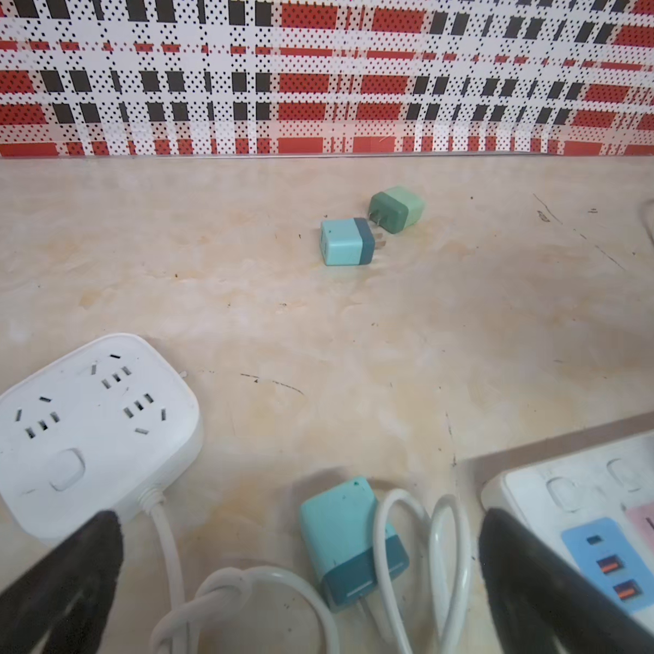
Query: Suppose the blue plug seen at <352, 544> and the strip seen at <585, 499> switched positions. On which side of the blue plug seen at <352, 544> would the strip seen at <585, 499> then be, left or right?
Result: left
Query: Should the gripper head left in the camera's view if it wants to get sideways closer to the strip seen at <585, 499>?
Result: no
